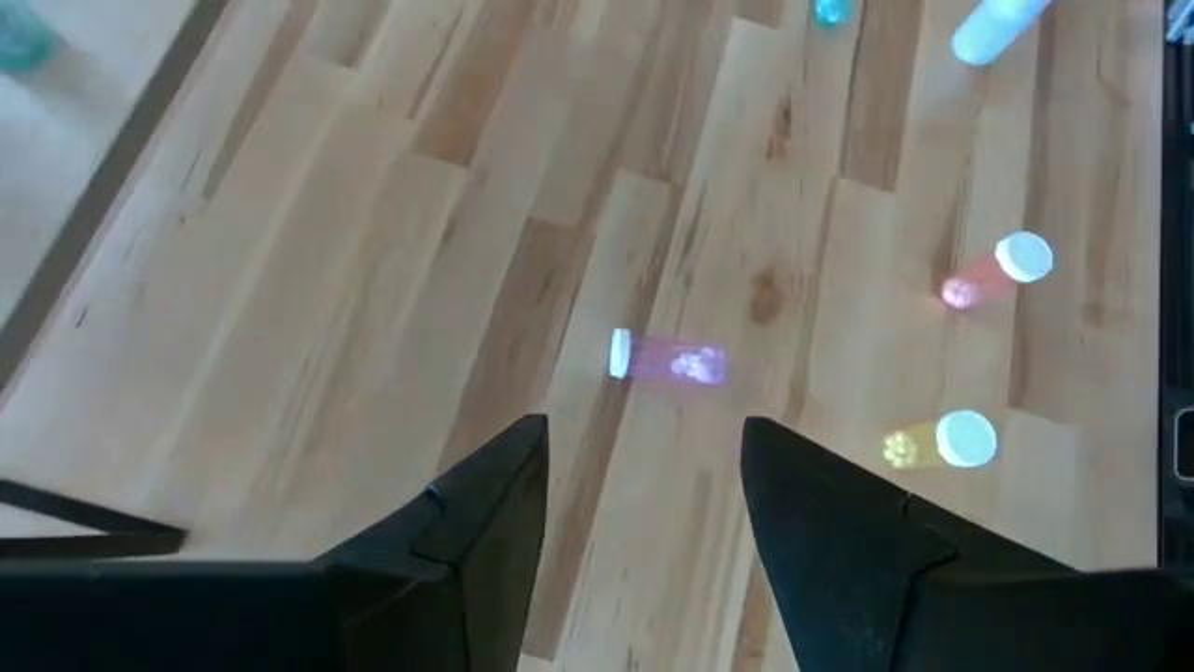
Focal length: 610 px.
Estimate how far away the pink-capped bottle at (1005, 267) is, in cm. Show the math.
Real size ≈ 6.5 cm
Edges: (943, 300), (1047, 245)
Apparent size = √((1047 - 943)² + (300 - 245)²) = 118 px
Depth = focal length × real size / apparent size = 610 × 6.5 / 118 = 33.6 cm
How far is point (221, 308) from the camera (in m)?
0.336
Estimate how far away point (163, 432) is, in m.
0.315
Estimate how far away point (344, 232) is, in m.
0.354
